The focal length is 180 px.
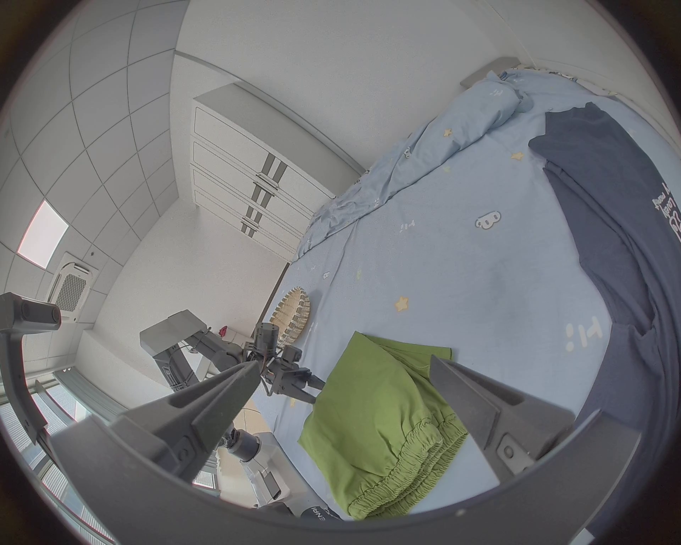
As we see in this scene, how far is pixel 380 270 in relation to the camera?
0.487 meters

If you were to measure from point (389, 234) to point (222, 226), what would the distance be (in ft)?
12.208

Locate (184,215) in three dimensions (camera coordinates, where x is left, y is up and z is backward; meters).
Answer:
(3.141, 1.180, -2.946)

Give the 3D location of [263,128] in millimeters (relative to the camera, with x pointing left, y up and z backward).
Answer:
(619, 1184, -1193)

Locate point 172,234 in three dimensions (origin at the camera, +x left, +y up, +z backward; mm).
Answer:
(3255, 754, -2765)

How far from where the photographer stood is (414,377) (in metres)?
0.237

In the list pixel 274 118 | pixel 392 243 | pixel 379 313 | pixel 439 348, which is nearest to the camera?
pixel 439 348

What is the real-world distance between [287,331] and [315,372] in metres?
0.186

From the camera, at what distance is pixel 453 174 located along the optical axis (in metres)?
0.426

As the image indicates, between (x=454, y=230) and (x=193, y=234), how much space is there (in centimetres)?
413.1

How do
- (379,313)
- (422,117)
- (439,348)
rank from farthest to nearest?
(422,117)
(379,313)
(439,348)

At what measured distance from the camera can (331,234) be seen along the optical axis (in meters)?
1.018

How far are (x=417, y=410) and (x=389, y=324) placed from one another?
18.4 centimetres

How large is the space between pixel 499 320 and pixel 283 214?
1958 mm

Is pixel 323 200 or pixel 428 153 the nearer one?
pixel 428 153

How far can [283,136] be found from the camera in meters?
1.291

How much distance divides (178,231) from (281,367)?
13.345ft

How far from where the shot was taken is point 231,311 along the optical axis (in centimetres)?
308.7

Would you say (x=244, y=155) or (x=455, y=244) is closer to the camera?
(x=455, y=244)

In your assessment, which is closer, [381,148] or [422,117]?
[422,117]

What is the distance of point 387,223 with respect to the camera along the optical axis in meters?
0.587

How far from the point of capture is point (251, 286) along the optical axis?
330.3cm

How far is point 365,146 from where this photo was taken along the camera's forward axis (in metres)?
1.471
